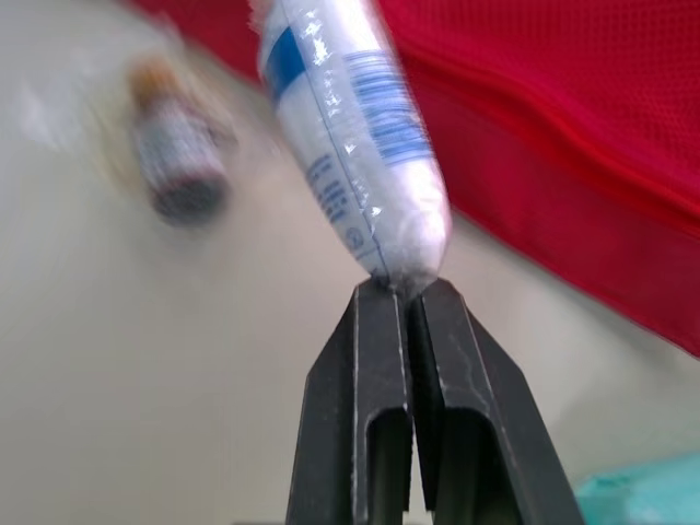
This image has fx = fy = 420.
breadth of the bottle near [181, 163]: 3.1 centimetres
